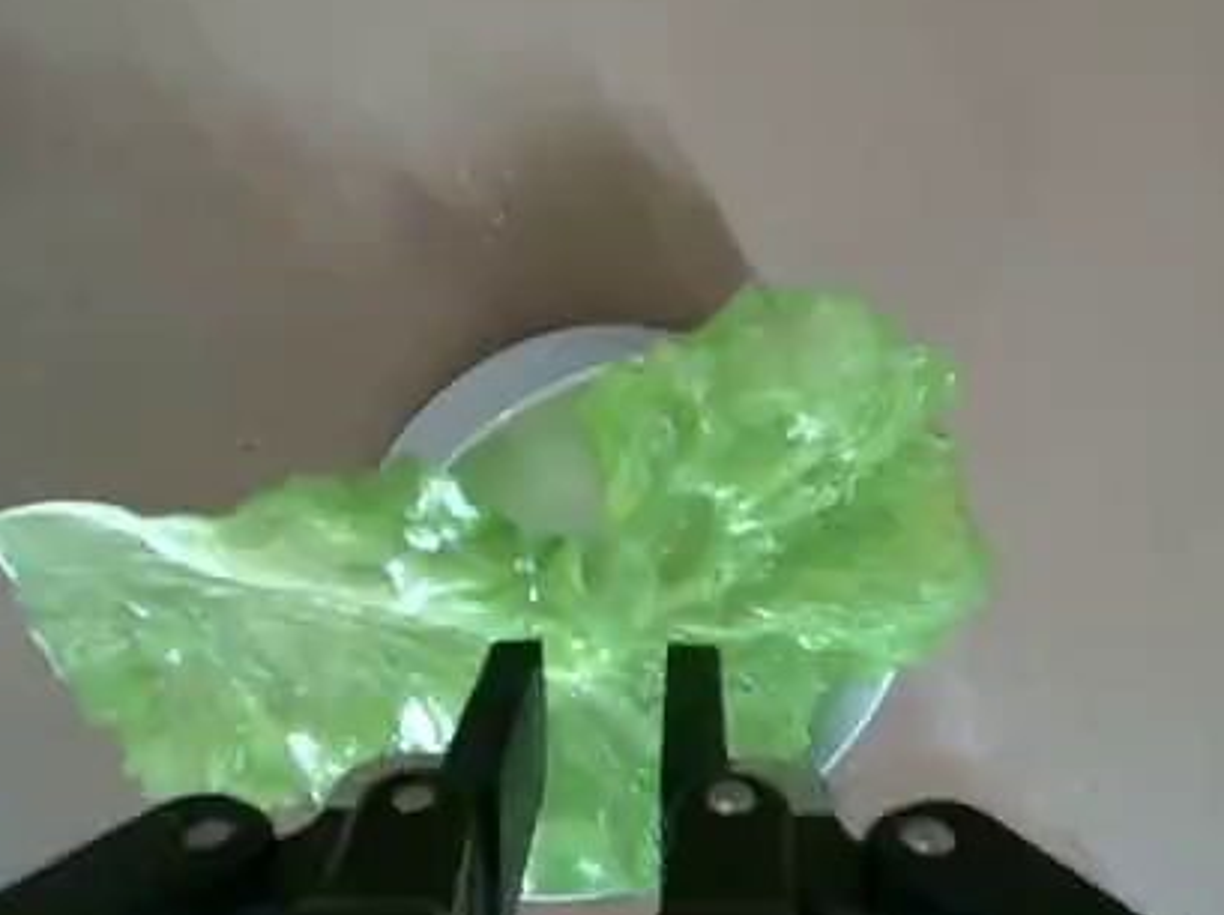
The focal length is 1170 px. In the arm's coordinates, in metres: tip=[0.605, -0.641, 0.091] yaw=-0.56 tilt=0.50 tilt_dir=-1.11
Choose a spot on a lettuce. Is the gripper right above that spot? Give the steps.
Lettuce: pixel (609, 551)
Where the gripper would land: (591, 674)
Gap right in the picture ≈ 0.006 m
Gap up in the picture ≈ 0.013 m
Picture right, in the arm's axes = (cos(yaw), sin(yaw)) = (cos(-0.56), sin(-0.56)) = (0.847, -0.531)
Picture up, in the arm's axes = (-sin(yaw), cos(yaw)) = (0.531, 0.847)
Move = gap right × picture right + gap up × picture up = 0.006 × (0.847, -0.531) + 0.013 × (0.531, 0.847) = (0.012, 0.008) m
Target = tip + move = (0.605, -0.641) + (0.012, 0.008) = (0.617, -0.633) m
Distance to move = √(0.012² + 0.008²) = 0.014 m
Lined up (within 0.02 m)? 0.014 < 0.02, so yes
